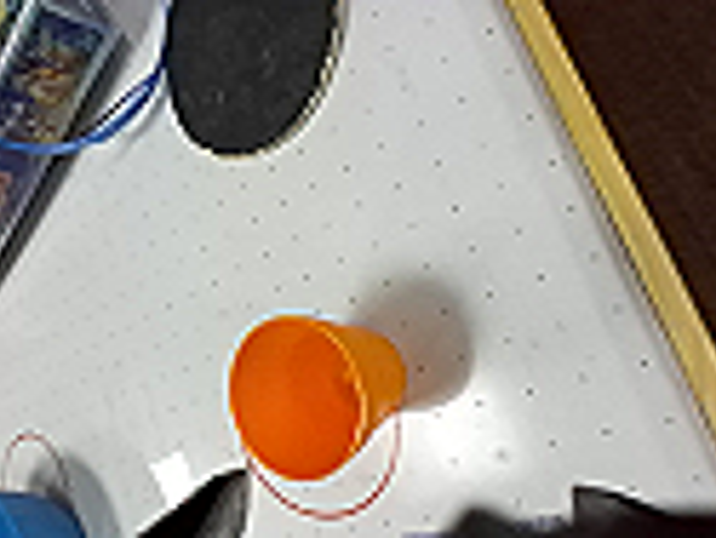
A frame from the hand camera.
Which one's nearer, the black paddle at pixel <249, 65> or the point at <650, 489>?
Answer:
the point at <650, 489>
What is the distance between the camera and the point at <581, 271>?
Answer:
approx. 24.7 centimeters
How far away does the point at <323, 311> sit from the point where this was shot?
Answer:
approx. 32.1 centimeters
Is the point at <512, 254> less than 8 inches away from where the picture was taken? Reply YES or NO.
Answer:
NO
